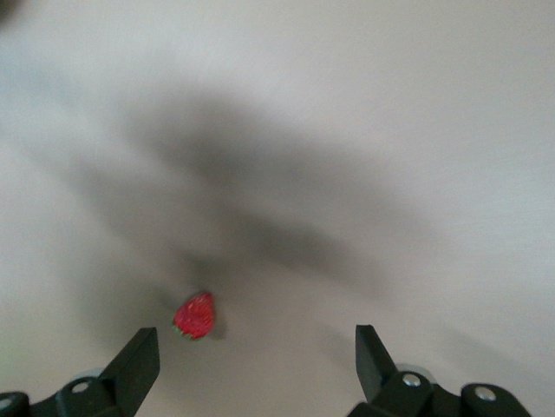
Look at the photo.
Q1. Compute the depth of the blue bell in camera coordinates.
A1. not visible

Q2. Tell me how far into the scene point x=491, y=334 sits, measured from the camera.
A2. 0.210 m

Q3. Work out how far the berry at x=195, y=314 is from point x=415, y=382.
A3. 0.204 m

